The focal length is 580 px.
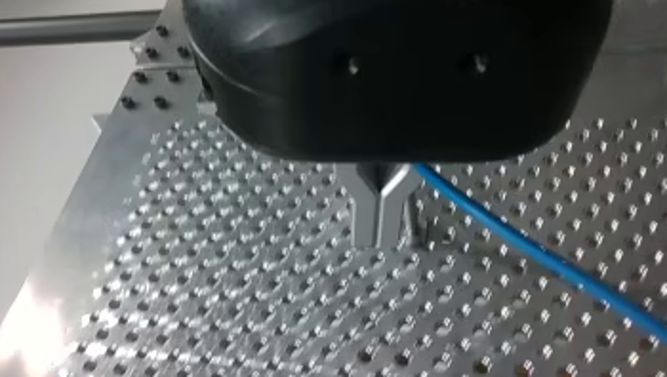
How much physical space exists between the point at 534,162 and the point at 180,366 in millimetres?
247

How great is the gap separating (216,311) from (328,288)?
0.069m

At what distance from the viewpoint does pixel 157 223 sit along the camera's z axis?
1.286ft

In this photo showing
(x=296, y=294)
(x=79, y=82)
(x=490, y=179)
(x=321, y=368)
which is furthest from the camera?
(x=79, y=82)

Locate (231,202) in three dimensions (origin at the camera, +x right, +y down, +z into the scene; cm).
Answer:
(-6.9, 1.0, 39.2)

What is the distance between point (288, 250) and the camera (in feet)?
1.181

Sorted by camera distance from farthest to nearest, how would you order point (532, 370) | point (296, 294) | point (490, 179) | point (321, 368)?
point (490, 179), point (296, 294), point (321, 368), point (532, 370)

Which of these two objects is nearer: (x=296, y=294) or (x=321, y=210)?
(x=296, y=294)

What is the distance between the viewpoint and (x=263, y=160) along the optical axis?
40.9 cm

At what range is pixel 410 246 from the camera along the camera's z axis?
0.345 metres

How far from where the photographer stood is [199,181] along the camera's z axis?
40.9cm

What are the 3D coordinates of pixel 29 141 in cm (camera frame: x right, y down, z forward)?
(-84.6, -12.9, 162.2)

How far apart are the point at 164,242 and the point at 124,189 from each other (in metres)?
0.064

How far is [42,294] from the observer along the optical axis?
0.374 meters

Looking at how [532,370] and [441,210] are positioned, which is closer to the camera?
[532,370]

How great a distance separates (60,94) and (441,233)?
1643 millimetres

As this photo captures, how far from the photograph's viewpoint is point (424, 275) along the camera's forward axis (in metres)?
0.333

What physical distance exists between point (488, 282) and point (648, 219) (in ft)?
0.320

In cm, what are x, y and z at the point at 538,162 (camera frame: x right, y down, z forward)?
(12.9, -1.6, 36.5)

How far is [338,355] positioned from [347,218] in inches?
3.56

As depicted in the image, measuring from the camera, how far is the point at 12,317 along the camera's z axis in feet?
1.208

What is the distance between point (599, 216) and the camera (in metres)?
0.334

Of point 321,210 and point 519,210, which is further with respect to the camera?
point 321,210
